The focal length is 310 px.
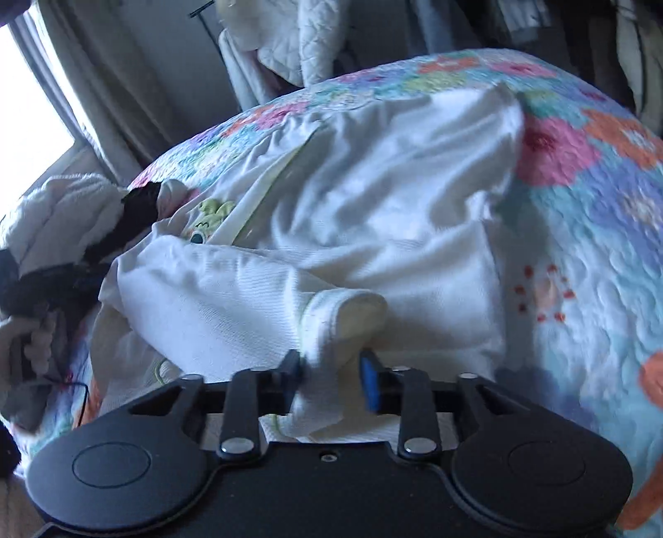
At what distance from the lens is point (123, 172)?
44.24 inches

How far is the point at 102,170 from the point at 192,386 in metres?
1.652

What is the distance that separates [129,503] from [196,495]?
0.041 feet

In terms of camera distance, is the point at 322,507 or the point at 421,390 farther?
the point at 421,390

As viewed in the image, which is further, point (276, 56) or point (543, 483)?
point (276, 56)

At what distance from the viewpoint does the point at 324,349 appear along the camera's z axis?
0.113m

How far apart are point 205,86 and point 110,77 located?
20.86 inches

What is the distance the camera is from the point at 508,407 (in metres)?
0.069

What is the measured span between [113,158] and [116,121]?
0.177m

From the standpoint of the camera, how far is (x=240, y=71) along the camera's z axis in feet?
3.376

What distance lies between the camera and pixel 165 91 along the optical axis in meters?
1.278

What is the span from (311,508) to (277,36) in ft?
4.319

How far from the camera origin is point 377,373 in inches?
3.70

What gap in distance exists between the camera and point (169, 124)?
1278 millimetres

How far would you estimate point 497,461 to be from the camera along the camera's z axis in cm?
4.7

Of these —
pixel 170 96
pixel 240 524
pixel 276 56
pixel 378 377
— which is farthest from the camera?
pixel 170 96

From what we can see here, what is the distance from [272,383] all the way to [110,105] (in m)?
1.556

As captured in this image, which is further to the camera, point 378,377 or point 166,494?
point 378,377

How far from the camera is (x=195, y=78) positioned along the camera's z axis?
1264 millimetres

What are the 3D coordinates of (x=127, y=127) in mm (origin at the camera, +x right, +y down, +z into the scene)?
(-899, -741, 1068)

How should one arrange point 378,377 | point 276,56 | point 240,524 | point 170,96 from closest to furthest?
1. point 240,524
2. point 378,377
3. point 276,56
4. point 170,96

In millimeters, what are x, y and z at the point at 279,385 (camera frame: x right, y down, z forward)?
(-13, 28, 89)

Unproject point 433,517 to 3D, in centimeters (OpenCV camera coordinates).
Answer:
(1.8, 3.7, 3.8)
